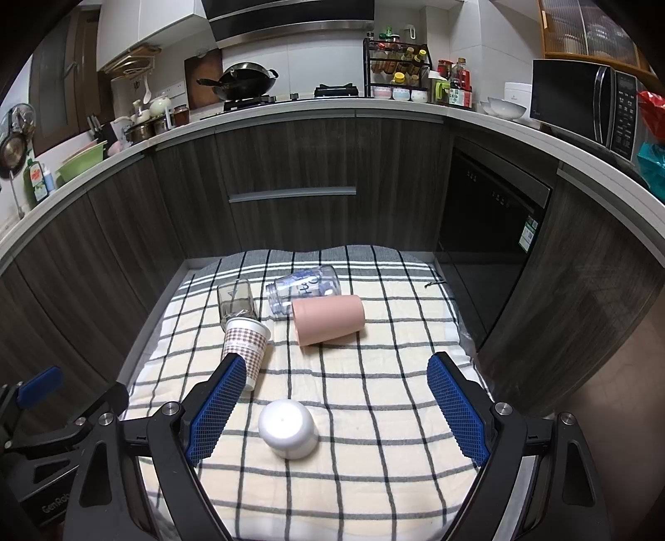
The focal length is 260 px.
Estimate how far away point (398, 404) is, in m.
0.33
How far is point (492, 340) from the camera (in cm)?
69.0
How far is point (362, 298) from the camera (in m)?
0.49
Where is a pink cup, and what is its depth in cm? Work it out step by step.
Position in the image: (333, 316)
Edges: (294, 323), (363, 310)
Size in the image = √((363 − 294)² + (323 − 310)²) = 70 px
Real size ≈ 10.9 cm
Depth = focal length × real size ÷ size in the image = 260 × 10.9 ÷ 70 = 40.5 cm
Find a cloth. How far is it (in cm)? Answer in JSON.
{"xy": [386, 470], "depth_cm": 25.5}
